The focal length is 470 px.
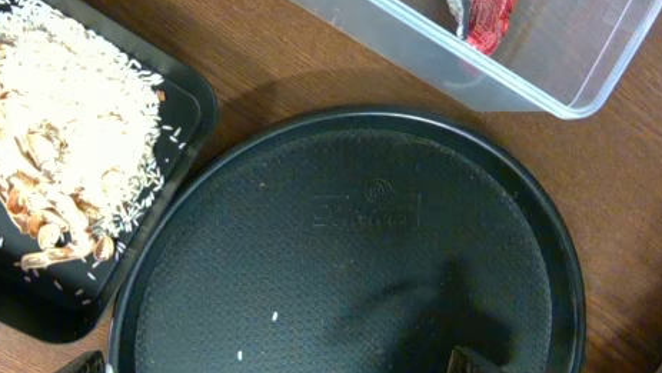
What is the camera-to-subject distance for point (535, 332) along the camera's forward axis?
0.40m

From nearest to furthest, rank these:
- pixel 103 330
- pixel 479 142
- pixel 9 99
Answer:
pixel 9 99 → pixel 103 330 → pixel 479 142

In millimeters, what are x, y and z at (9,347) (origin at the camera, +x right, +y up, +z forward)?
(-218, -109, 286)

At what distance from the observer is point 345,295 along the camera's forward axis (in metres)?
0.35

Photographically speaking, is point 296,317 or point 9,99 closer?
point 9,99

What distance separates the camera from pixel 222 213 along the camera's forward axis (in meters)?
0.32

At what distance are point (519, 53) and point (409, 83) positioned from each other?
91 millimetres

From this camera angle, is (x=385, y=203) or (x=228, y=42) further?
(x=385, y=203)

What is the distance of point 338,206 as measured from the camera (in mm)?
340

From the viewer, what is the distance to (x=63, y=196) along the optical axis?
0.932 feet

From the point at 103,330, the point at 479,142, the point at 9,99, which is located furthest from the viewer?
the point at 479,142

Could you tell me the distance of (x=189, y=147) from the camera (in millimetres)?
308

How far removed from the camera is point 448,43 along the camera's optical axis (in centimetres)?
25.0

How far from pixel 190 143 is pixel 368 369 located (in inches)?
8.53

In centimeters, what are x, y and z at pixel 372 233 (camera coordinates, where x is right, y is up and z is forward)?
(3.0, -3.5, 34.9)

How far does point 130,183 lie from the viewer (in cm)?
29.7

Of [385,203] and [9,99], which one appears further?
[385,203]

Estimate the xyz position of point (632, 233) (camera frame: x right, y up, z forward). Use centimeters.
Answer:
(25.4, -4.1, 41.9)

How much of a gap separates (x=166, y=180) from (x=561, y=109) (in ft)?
0.79

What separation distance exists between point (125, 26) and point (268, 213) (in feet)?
0.51

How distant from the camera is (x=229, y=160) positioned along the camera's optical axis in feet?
1.00

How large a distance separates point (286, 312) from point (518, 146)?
0.22 metres

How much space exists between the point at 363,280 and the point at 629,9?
232 millimetres
